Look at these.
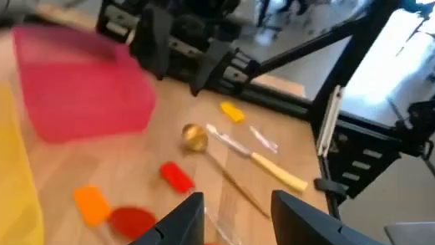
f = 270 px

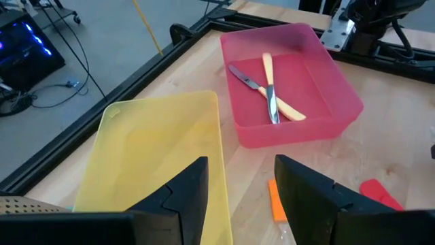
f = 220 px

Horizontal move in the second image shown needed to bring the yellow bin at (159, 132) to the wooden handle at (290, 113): right.
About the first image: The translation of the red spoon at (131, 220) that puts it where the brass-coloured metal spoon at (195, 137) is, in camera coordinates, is 7.3 cm right, 11.3 cm up and 12.9 cm forward.
